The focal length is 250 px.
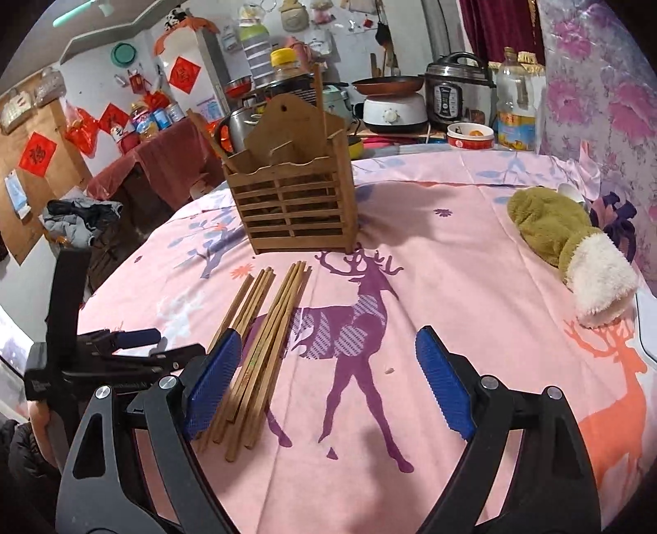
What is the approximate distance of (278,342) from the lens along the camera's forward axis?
8.39 inches

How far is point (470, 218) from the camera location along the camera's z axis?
295 mm

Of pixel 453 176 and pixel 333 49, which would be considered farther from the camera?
pixel 333 49

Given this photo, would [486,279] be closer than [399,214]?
Yes

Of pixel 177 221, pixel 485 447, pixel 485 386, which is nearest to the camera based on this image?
pixel 485 447

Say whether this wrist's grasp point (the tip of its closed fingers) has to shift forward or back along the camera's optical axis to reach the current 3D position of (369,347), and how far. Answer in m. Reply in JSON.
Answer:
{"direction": "forward", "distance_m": 0.063}

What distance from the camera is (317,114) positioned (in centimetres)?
26.5

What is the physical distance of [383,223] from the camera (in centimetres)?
32.7

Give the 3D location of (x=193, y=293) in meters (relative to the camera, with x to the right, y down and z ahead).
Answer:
(-0.180, 0.040, 0.299)

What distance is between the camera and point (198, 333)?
24.1cm

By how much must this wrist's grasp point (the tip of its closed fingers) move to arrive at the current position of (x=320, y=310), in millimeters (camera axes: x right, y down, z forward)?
(-9, 8, 107)

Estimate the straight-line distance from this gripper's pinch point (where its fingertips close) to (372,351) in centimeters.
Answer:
7.6

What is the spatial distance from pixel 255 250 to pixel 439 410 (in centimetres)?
29.6

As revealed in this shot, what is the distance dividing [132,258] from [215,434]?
51.1 cm

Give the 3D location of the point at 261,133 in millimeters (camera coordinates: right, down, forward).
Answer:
(-90, -172, 297)

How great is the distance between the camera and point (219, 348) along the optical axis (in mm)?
93

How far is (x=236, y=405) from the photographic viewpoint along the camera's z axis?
0.17m

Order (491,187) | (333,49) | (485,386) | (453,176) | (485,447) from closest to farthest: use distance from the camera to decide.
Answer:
1. (485,447)
2. (485,386)
3. (491,187)
4. (453,176)
5. (333,49)

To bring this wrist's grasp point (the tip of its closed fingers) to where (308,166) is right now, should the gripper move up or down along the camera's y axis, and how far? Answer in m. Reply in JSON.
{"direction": "up", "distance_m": 0.137}

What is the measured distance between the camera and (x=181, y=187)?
1611mm

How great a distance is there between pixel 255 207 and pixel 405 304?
0.21m

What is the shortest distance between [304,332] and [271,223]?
15.6 centimetres

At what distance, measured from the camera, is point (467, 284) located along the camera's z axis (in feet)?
0.70

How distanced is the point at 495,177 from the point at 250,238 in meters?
0.43

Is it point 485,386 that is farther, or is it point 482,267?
point 482,267

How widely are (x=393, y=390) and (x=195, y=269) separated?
0.32 metres

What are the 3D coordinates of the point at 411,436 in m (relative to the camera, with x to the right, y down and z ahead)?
(0.054, 0.113, 0.130)
